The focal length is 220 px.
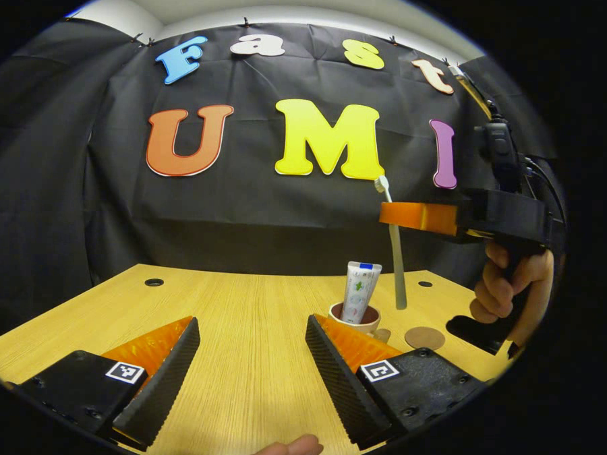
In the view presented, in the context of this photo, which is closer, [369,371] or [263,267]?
[369,371]

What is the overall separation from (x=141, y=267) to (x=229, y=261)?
11.09 inches

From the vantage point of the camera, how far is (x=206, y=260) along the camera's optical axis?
591 mm

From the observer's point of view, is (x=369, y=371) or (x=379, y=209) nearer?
(x=369, y=371)

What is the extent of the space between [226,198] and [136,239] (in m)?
0.34

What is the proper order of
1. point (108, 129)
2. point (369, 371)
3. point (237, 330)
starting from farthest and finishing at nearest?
point (108, 129) > point (237, 330) > point (369, 371)

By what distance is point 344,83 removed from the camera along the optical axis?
620 mm

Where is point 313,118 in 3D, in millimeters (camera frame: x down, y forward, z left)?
(-390, 607, -52)

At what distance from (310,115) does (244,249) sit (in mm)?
521

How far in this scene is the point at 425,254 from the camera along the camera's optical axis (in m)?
0.72

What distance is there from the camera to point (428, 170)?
0.68 metres

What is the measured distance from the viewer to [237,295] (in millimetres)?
442

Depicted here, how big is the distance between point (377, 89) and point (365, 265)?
79.0 cm

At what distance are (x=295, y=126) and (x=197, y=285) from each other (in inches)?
23.16

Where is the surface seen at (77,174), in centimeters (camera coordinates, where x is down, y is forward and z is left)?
(-21.1, 38.2, 70.4)

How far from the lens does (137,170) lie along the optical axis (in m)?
0.51

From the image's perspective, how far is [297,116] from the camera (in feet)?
1.97

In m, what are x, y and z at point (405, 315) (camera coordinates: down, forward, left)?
(0.207, 0.397, -0.232)

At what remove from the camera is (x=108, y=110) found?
1.376 ft

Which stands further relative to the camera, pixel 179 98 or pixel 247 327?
pixel 179 98

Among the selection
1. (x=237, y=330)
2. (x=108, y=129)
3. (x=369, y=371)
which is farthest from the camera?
(x=108, y=129)

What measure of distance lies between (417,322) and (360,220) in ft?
1.27

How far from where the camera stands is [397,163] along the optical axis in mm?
657
